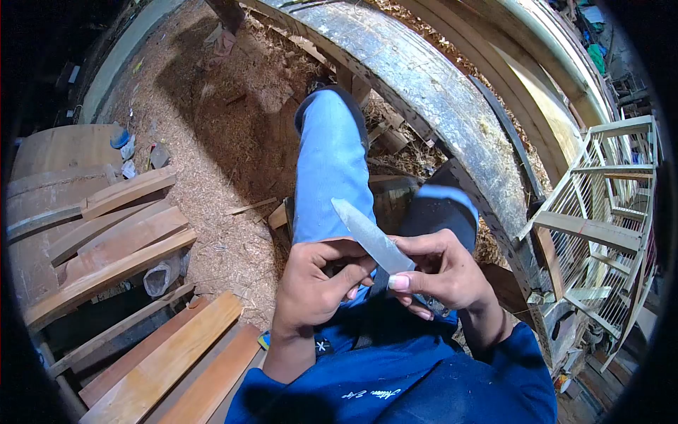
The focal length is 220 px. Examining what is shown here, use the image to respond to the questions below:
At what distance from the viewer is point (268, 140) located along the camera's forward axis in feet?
2.917

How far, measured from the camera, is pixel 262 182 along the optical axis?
0.882 m

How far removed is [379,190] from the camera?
0.536m

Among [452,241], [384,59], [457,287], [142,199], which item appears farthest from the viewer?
[142,199]

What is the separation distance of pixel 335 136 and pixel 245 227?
677 millimetres

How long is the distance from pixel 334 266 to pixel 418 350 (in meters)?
0.205

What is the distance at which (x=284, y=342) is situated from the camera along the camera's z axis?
0.231 meters

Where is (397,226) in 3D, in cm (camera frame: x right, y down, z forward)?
(14.5, 2.8, 53.5)

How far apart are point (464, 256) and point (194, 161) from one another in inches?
45.65

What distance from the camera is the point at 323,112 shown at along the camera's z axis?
0.328 metres

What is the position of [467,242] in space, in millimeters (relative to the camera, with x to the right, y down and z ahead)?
(294, 64, 435)

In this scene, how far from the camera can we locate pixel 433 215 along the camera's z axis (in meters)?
0.449

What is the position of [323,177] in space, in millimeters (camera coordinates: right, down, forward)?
(-25, -57, 329)

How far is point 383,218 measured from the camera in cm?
53.6

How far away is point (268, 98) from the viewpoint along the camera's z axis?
2.825 ft

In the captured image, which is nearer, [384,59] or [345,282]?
[345,282]

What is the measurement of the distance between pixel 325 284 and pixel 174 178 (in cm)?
112.9

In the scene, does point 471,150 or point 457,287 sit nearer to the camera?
point 457,287

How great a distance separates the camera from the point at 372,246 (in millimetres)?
194

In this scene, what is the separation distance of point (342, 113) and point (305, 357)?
386 millimetres

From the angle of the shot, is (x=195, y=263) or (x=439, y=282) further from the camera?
(x=195, y=263)

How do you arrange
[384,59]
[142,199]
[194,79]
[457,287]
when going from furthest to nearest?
[194,79], [142,199], [384,59], [457,287]

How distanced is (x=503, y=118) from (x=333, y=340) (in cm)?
47.5
